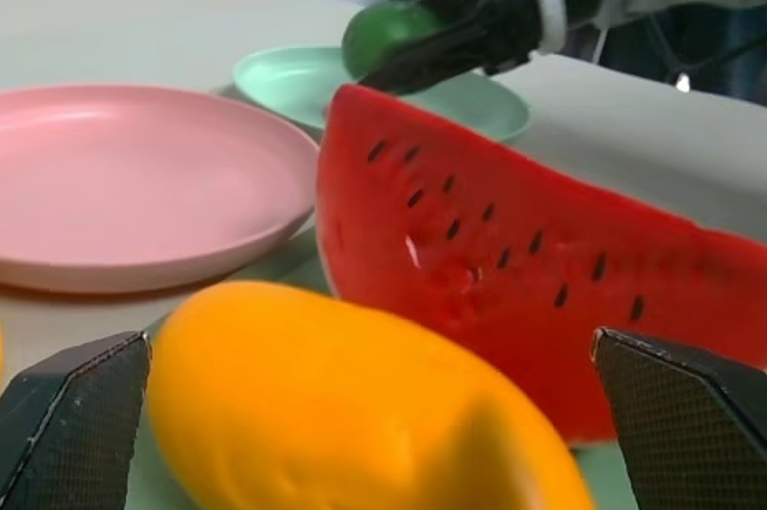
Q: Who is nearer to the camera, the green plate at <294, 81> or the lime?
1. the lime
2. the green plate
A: 1
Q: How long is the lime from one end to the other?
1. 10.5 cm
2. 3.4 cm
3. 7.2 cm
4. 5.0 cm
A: 4
